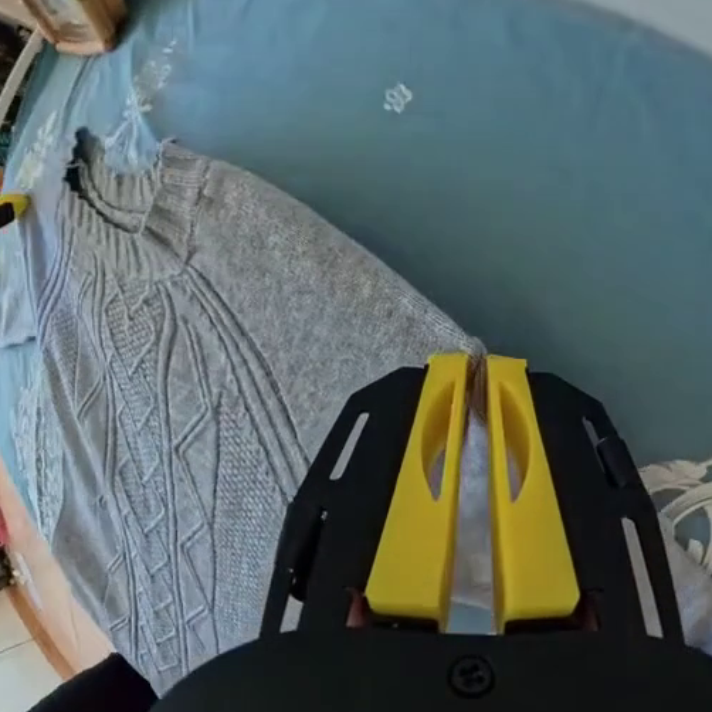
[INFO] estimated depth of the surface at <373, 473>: 3.2in
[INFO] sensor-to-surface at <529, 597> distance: 2.1in
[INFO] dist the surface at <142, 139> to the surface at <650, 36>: 15.4in
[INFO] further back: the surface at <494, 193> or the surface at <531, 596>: the surface at <494, 193>
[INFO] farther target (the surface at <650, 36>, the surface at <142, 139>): the surface at <142, 139>
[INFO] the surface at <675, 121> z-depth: 5.8in
